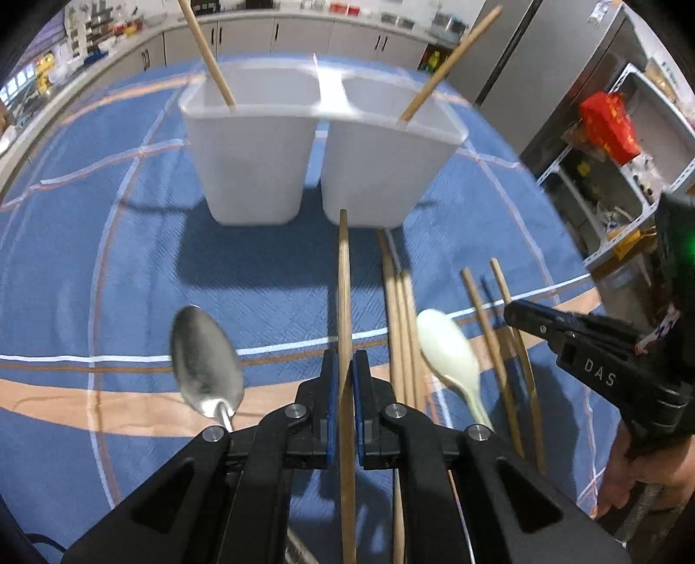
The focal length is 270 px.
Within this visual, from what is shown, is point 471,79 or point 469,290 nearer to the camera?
point 469,290

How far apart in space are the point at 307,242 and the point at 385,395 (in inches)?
4.55

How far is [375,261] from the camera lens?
0.584 feet

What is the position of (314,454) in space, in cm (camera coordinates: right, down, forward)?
(-0.9, 4.6, 6.4)

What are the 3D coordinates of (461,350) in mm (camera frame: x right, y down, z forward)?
(75, 40, 159)

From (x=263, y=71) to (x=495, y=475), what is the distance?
0.211 meters

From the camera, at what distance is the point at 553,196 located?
1220 mm

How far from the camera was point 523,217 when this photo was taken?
0.847 feet

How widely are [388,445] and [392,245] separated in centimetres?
14.5

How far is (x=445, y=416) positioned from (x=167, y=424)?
16.0 cm

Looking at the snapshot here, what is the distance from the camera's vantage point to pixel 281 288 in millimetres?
154

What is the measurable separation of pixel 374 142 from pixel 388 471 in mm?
174

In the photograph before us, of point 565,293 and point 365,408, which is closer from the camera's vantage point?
point 365,408

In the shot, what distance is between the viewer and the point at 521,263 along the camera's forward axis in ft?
0.717

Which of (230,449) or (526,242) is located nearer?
(230,449)

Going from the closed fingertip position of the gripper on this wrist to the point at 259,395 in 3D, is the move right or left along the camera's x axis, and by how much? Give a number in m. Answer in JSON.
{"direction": "left", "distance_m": 0.045}

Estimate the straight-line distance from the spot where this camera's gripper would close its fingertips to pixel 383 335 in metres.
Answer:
0.035

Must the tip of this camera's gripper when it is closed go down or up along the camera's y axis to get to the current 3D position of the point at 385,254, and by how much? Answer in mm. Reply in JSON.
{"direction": "up", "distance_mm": 59}

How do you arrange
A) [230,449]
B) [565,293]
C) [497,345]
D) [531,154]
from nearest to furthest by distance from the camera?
[230,449]
[497,345]
[565,293]
[531,154]

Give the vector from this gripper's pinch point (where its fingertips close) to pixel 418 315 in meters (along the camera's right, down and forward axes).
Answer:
(0.047, -0.018, 0.037)

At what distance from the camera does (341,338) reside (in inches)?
4.99

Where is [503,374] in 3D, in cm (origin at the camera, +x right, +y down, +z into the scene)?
(11.2, 6.1, 16.1)

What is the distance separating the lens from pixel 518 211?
0.261 m

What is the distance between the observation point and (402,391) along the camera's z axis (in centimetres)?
14.2

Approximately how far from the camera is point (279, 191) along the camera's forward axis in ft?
0.479

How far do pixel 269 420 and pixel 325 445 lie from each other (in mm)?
19

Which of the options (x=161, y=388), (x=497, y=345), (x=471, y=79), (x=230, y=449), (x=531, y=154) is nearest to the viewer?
(x=230, y=449)
